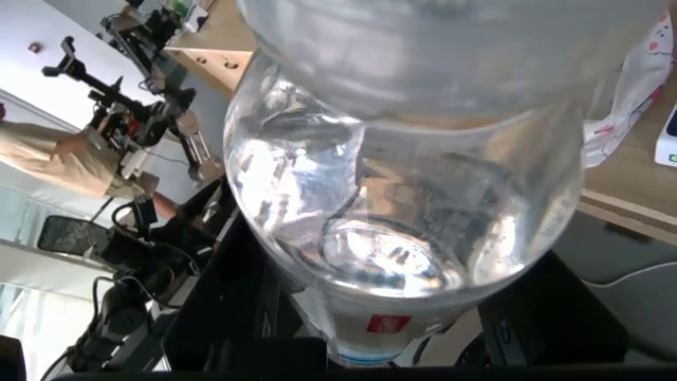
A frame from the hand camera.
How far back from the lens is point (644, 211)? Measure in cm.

49.4

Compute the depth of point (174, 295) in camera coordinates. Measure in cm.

54.9

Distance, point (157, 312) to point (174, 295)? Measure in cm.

3.3

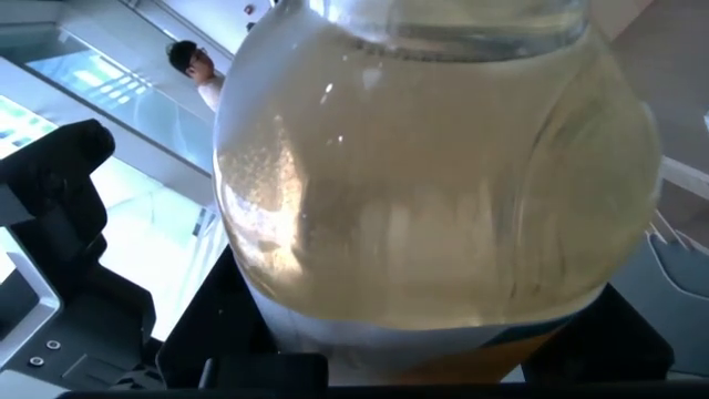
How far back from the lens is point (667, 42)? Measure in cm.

69.4

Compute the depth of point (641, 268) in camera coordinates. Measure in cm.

113.6

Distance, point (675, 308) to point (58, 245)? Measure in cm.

138.1

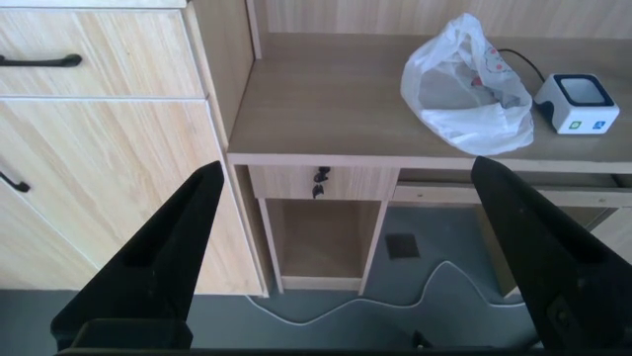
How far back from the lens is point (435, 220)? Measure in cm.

127.0

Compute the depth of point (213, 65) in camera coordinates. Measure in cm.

48.6

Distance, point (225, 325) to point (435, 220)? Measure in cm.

86.0

